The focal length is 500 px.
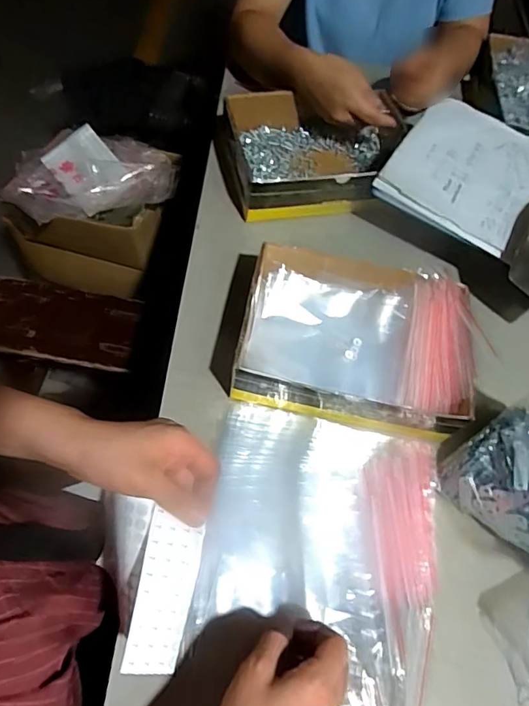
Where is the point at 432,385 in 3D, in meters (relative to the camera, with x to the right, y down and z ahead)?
(0.182, 0.035, 0.538)

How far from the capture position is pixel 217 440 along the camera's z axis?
0.528 meters

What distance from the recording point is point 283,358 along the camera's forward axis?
0.570m

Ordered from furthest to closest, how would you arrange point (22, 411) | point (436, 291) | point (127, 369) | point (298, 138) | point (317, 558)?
point (127, 369)
point (298, 138)
point (436, 291)
point (317, 558)
point (22, 411)

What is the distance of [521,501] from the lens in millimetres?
471

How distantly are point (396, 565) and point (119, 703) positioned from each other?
0.268 meters

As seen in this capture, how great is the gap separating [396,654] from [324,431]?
8.40 inches

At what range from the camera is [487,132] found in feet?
2.251

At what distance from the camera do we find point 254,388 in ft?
1.703

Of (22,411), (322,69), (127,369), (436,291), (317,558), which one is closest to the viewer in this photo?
(22,411)

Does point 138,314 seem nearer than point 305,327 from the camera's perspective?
No

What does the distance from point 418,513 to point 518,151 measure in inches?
20.18

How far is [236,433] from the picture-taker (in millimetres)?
537

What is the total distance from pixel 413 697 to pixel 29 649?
0.319 m

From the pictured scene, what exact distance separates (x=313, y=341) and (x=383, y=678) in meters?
0.339

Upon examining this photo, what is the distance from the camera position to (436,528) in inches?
19.75

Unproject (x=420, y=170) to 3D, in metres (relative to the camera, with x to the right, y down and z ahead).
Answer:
(0.205, -0.239, 0.648)

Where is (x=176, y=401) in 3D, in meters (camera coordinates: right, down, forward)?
(-0.097, 0.054, 0.549)

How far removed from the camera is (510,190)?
0.646 metres

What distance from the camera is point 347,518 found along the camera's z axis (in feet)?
1.629

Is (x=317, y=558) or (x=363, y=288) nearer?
(x=317, y=558)

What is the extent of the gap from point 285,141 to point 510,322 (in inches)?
16.43

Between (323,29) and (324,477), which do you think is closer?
(324,477)
